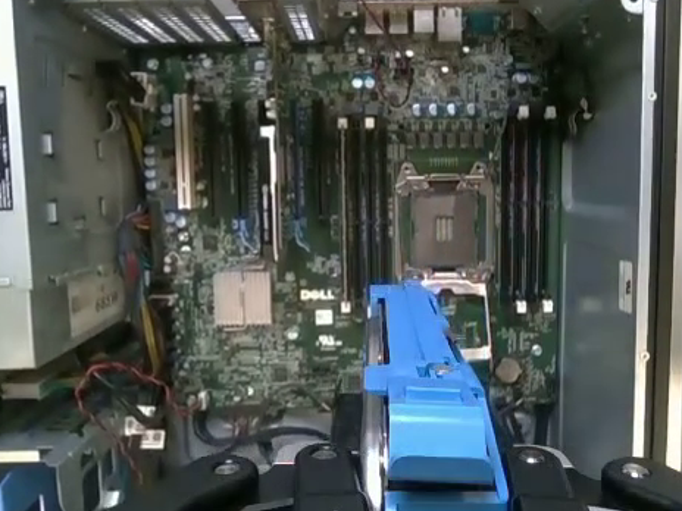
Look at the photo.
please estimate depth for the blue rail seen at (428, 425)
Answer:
Close to 10.2 centimetres.
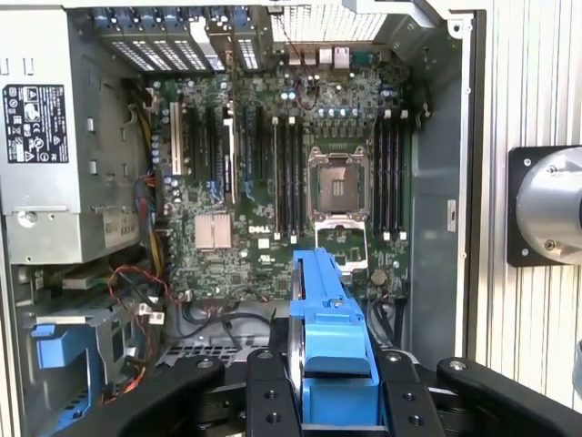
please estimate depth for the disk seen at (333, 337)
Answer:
Close to 10.2 centimetres.
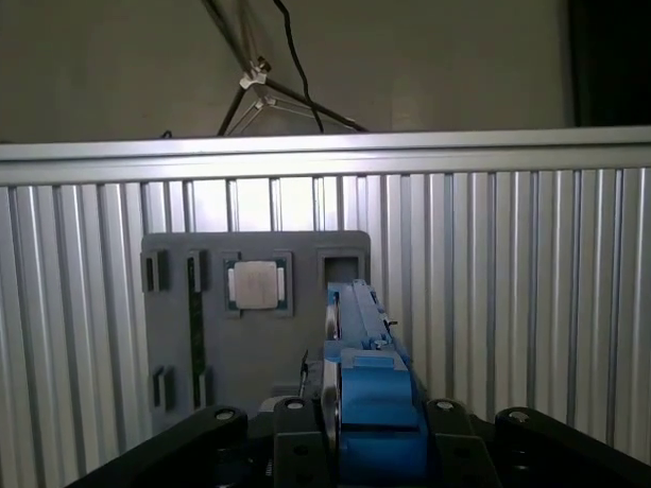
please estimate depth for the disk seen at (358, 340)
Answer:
Close to 15.4 centimetres.
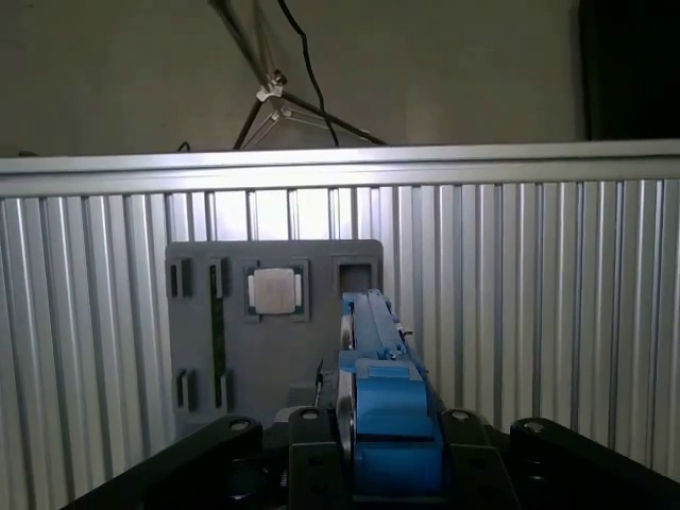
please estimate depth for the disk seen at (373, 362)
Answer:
Close to 12.9 centimetres.
